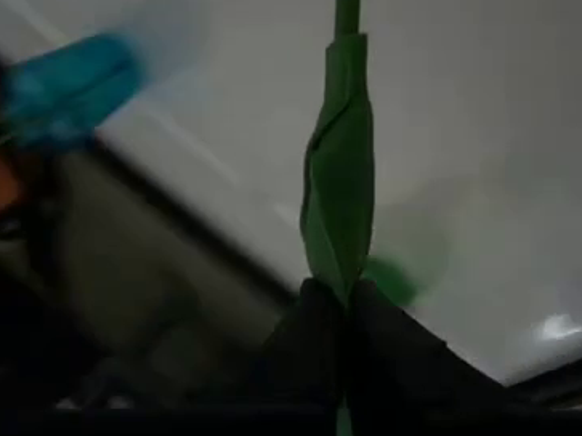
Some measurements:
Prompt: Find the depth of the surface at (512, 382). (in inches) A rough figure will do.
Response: 16 inches

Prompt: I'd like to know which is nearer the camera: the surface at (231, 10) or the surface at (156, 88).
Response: the surface at (231, 10)

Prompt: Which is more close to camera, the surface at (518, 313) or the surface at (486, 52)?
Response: the surface at (486, 52)

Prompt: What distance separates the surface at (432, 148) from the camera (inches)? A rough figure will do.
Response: 12 inches

